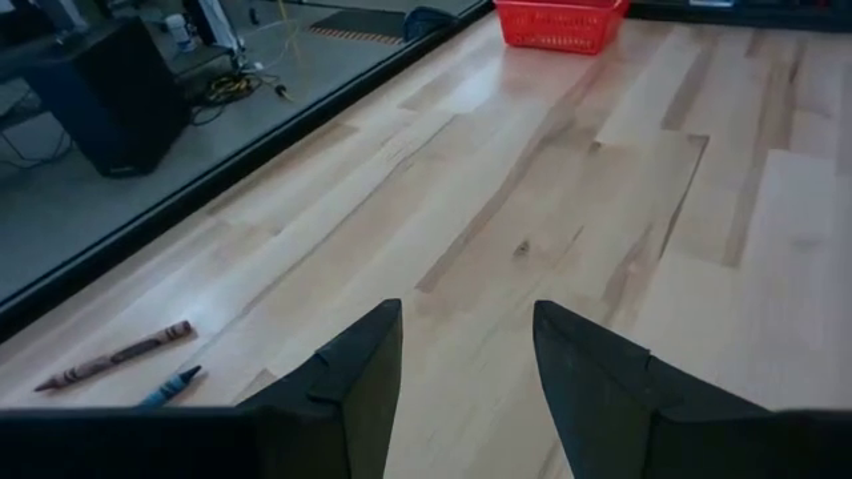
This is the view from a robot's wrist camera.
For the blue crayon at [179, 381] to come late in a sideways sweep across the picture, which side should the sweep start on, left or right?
Right.
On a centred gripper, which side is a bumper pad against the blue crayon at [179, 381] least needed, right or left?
Right.
